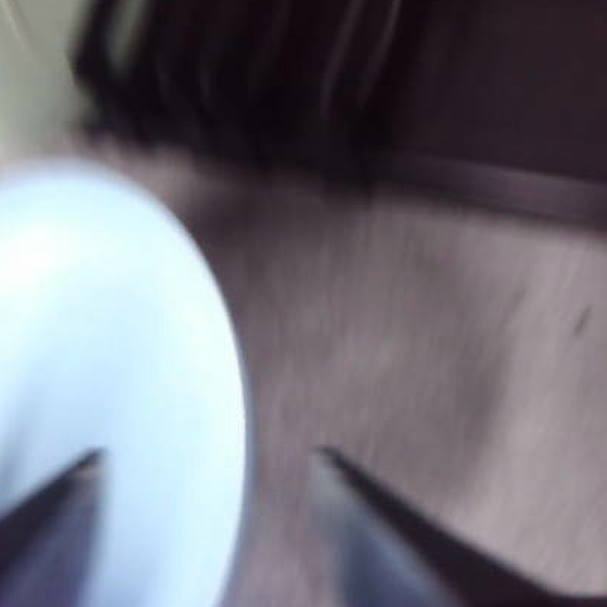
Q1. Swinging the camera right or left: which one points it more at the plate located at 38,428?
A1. Left.

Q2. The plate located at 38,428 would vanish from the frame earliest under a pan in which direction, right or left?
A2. Right.

